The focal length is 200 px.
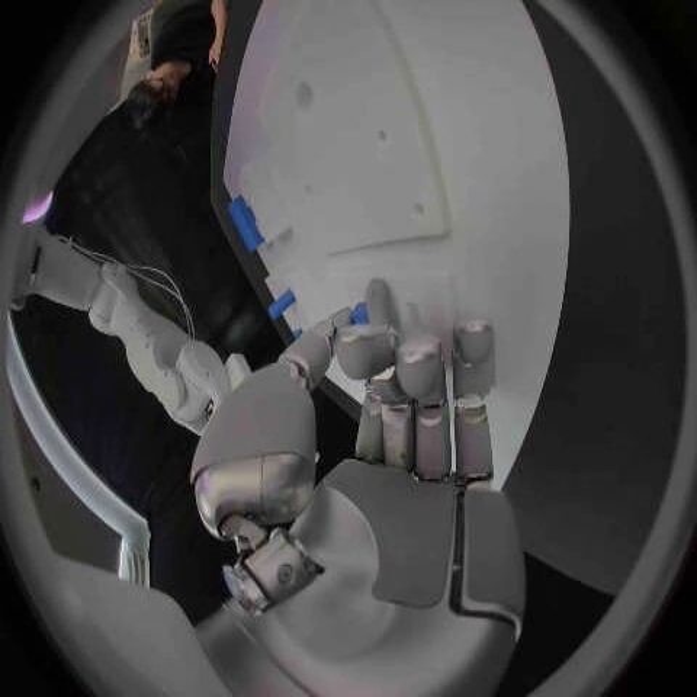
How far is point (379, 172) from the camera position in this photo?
81 mm

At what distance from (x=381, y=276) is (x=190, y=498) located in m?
1.868

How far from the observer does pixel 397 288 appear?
0.119 metres

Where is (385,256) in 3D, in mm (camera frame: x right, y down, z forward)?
(21, -47, 122)

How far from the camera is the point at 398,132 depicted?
6.3 cm

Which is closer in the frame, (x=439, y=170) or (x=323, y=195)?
(x=439, y=170)

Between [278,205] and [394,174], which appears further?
[278,205]

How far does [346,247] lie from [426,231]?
6.7 centimetres

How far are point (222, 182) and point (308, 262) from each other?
0.317m

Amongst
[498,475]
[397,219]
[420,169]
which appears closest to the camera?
[420,169]

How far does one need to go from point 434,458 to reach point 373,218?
0.104 meters

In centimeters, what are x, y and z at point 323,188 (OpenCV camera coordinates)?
(-2.0, -8.4, 11.6)

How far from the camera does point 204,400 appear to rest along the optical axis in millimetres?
271

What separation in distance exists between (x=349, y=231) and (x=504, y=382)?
126 millimetres

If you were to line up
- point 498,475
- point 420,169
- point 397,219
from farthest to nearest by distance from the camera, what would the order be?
point 498,475 > point 397,219 > point 420,169

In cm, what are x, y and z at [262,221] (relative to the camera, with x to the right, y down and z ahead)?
(-11.1, -12.2, 21.0)

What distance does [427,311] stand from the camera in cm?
11.2

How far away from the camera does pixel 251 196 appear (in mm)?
193

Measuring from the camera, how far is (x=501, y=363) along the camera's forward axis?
0.317ft

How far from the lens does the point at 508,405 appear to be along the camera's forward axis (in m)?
0.106

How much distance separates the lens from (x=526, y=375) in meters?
0.087

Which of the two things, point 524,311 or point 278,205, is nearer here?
point 524,311

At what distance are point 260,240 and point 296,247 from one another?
89mm
